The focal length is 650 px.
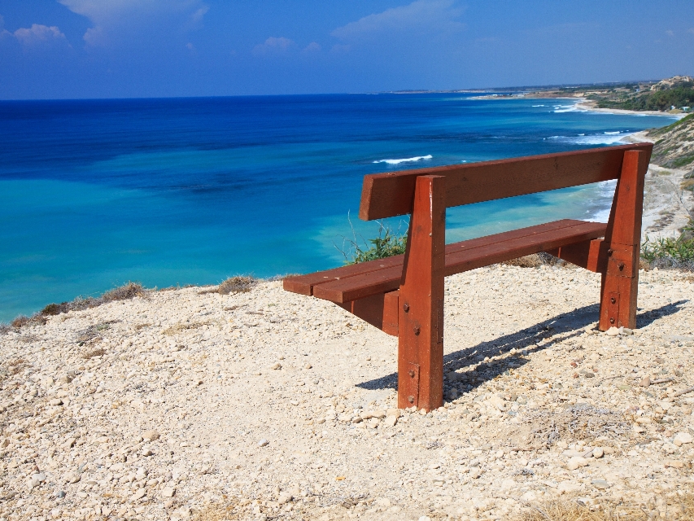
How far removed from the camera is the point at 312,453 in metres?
3.34

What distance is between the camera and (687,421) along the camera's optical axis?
10.1 feet

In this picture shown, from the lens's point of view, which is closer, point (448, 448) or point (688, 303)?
point (448, 448)

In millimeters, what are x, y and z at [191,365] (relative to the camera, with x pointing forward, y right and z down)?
(4905, -1172, 789)

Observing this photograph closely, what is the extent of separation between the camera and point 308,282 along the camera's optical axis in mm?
3479

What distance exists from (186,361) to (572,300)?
3.33 meters

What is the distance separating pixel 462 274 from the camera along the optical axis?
6.71 m

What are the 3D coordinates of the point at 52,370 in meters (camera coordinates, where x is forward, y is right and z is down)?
(5.05, -2.27, 0.85)

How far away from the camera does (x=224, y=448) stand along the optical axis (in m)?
3.55

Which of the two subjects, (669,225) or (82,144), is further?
(82,144)

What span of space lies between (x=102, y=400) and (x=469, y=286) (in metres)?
3.51

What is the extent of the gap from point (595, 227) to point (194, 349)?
323cm

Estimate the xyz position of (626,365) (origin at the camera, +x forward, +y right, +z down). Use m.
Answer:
(3.83, 1.67, 0.63)

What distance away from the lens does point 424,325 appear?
132 inches

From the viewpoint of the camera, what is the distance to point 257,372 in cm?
464

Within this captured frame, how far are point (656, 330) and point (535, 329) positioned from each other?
840mm

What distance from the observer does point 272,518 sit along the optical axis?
2.78 m

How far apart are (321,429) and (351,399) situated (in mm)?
375

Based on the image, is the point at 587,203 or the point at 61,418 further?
the point at 587,203

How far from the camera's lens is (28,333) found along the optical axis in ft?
20.3

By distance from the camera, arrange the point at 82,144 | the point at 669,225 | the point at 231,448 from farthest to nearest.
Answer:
the point at 82,144, the point at 669,225, the point at 231,448

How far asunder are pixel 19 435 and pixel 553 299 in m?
4.28

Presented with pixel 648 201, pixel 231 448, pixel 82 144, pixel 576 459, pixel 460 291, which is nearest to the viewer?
pixel 576 459
